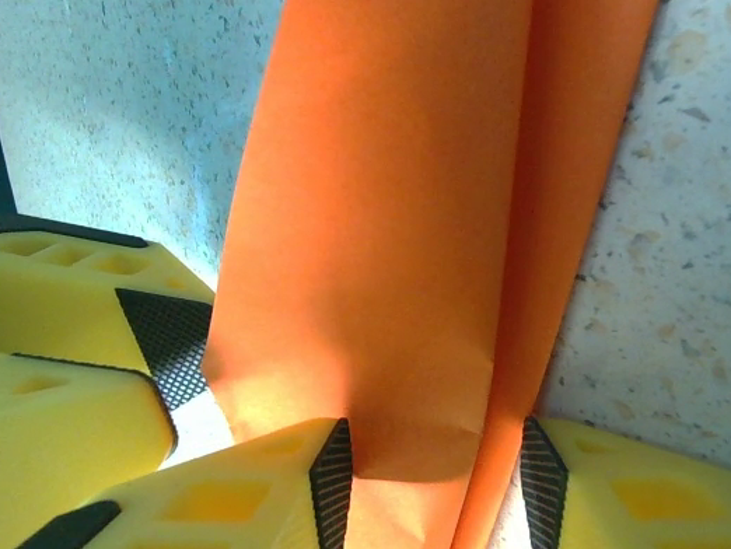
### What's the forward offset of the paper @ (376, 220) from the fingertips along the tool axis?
1.5cm

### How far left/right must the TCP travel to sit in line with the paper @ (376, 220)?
left: 1.0cm

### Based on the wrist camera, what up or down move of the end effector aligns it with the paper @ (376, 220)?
up: 3.5cm

